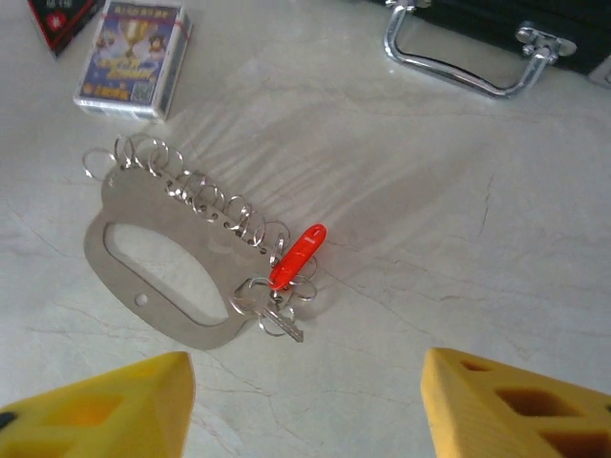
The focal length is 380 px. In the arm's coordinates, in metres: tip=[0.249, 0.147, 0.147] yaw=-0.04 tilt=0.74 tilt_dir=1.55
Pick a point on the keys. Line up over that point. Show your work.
Keys: at (284, 322)
Spot straight below the gripper: (310, 351)
Gap right in the picture ≈ -0.017 m
Gap up in the picture ≈ 0.018 m
Picture right, in the arm's axes = (cos(yaw), sin(yaw)) = (cos(-0.04), sin(-0.04)) = (0.999, -0.040)
Picture up, in the arm's axes = (-sin(yaw), cos(yaw)) = (0.040, 0.999)
Move = gap right · picture right + gap up · picture up = -0.017 · (0.999, -0.040) + 0.018 · (0.040, 0.999) = (-0.016, 0.019) m
Target = tip + move = (0.249, 0.147) + (-0.016, 0.019) = (0.233, 0.166) m
Length of the move = √((-0.016)² + 0.019²) = 0.025 m
Lined up already (within 0.02 m)? 0.025 ≥ 0.02, so no
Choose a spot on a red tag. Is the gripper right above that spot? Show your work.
Red tag: at (297, 256)
Spot straight below the gripper: (310, 351)
Gap right in the picture ≈ -0.007 m
Gap up in the picture ≈ 0.055 m
Picture right, in the arm's axes = (cos(yaw), sin(yaw)) = (cos(-0.04), sin(-0.04)) = (0.999, -0.040)
Picture up, in the arm's axes = (-sin(yaw), cos(yaw)) = (0.040, 0.999)
Move = gap right · picture right + gap up · picture up = -0.007 · (0.999, -0.040) + 0.055 · (0.040, 0.999) = (-0.005, 0.055) m
Target = tip + move = (0.249, 0.147) + (-0.005, 0.055) = (0.244, 0.202) m
Length of the move = √((-0.005)² + 0.055²) = 0.055 m
Lined up (within 0.02 m)? 0.055 ≥ 0.02, so no
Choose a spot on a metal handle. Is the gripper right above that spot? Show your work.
Metal handle: at (451, 71)
Spot straight below the gripper: (310, 351)
Gap right in the picture ≈ 0.100 m
Gap up in the picture ≈ 0.184 m
Picture right, in the arm's axes = (cos(yaw), sin(yaw)) = (cos(-0.04), sin(-0.04)) = (0.999, -0.040)
Picture up, in the arm's axes = (-sin(yaw), cos(yaw)) = (0.040, 0.999)
Move = gap right · picture right + gap up · picture up = 0.100 · (0.999, -0.040) + 0.184 · (0.040, 0.999) = (0.107, 0.180) m
Target = tip + move = (0.249, 0.147) + (0.107, 0.180) = (0.356, 0.327) m
Length of the move = √(0.107² + 0.180²) = 0.209 m
Lined up (within 0.02 m)? 0.209 ≥ 0.02, so no
